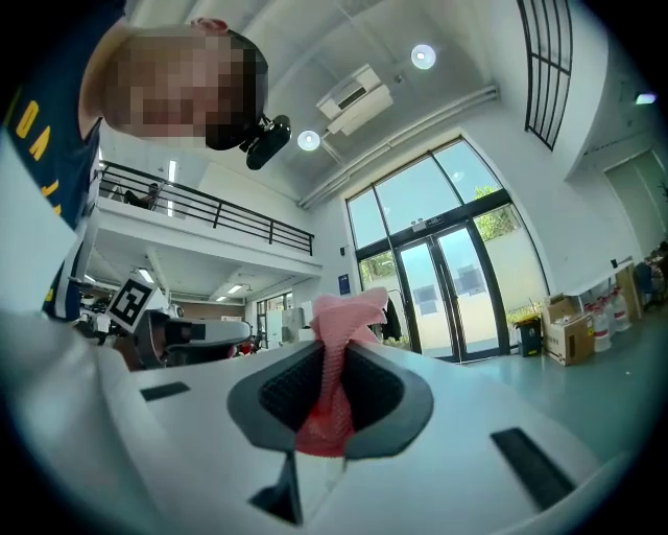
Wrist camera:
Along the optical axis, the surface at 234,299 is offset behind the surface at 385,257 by 2.96 m.
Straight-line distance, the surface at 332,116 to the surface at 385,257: 3.44 m.
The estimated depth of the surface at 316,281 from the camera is 4.16 m.
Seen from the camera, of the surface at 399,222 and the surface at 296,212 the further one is the surface at 296,212.
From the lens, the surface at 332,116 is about 2.77 m away.
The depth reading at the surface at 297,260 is 3.62 m.
